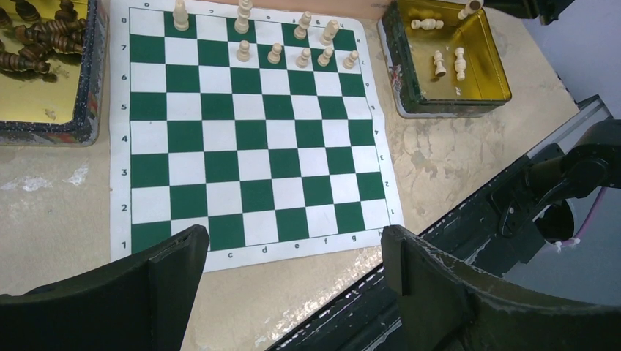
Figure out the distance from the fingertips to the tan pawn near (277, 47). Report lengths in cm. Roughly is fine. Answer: 31
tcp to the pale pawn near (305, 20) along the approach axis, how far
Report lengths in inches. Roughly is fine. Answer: 14
